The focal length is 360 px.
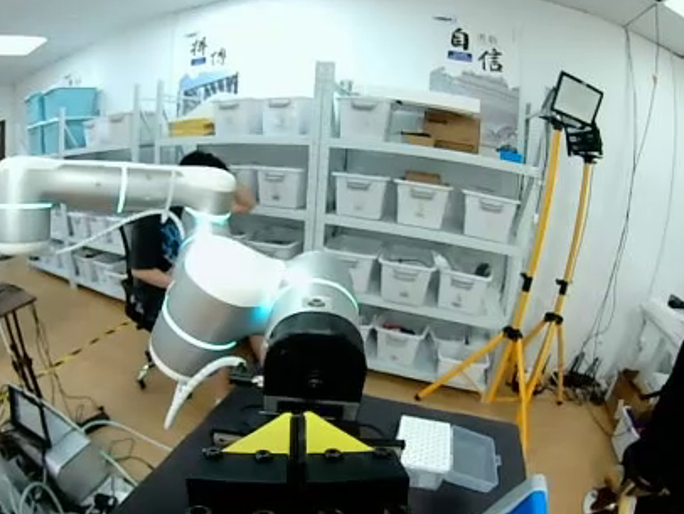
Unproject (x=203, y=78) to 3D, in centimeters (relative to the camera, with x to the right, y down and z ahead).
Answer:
(-106.3, -146.5, 244.7)

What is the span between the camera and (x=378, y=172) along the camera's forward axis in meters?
2.20

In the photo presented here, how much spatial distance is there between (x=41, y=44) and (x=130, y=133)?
213.9 cm

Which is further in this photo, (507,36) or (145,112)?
(145,112)

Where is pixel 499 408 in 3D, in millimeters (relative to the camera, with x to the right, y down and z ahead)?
(987, 890, 1877)

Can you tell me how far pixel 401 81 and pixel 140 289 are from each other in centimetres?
198.6

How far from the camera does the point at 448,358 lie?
78.22 inches

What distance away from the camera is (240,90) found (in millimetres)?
2400

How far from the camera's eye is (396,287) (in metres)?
1.88

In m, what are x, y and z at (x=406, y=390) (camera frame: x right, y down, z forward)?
(0.404, 0.787, 2.010)

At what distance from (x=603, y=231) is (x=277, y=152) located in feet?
7.55

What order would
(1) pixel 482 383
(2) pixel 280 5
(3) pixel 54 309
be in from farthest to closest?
(3) pixel 54 309 > (2) pixel 280 5 > (1) pixel 482 383

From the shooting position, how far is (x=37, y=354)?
1731 millimetres

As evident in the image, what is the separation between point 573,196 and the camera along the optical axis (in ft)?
6.32

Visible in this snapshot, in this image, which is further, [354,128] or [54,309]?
[54,309]

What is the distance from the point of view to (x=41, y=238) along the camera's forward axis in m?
0.46

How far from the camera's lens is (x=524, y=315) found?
7.107 feet

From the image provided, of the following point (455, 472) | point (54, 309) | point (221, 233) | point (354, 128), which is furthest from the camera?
point (54, 309)

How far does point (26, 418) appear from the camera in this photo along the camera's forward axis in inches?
30.91

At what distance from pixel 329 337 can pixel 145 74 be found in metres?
3.40

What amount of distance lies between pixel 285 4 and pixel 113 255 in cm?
256.1

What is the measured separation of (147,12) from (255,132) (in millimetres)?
1880

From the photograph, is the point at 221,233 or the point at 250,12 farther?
the point at 250,12
